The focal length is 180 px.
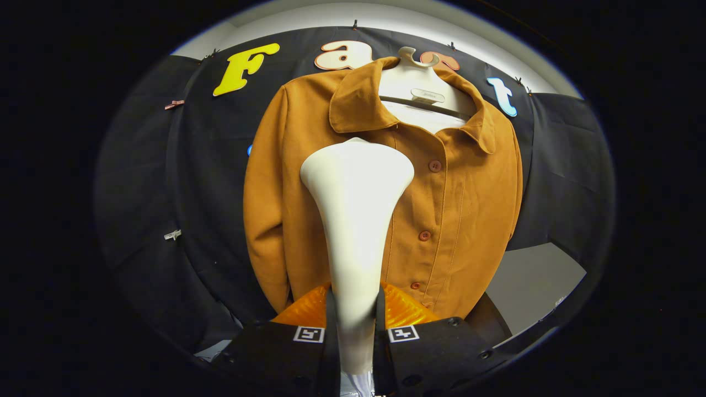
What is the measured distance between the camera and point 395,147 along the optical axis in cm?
18.3

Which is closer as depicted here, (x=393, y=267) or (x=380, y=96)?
(x=380, y=96)

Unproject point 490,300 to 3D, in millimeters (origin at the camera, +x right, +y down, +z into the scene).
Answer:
(253, 206, 225)

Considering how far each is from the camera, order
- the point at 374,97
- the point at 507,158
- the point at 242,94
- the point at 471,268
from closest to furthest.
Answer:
the point at 374,97, the point at 507,158, the point at 471,268, the point at 242,94

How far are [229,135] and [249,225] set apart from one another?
54.2cm

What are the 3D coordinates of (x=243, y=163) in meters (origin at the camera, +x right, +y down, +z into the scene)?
(-0.395, -0.170, 0.520)

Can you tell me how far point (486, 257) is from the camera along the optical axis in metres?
0.227

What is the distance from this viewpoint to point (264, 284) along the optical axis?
0.737 ft

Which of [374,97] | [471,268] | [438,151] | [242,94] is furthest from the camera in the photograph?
[242,94]

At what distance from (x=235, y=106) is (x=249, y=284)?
3.028 ft

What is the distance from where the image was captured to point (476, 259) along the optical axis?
0.754 feet

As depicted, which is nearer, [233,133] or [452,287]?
[452,287]

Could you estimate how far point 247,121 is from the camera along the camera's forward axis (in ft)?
1.565

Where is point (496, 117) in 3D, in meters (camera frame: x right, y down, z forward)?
(0.224, -0.164, 0.189)

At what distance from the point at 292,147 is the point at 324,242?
0.431 ft

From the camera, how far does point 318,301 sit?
0.337ft

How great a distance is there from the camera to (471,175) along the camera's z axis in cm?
20.1

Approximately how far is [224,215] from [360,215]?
687 millimetres

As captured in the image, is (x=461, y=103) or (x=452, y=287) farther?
(x=452, y=287)

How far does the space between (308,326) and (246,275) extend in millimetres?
865

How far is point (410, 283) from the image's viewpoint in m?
0.234

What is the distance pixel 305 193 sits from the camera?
0.192 meters

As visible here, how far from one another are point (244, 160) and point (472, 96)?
0.654 metres
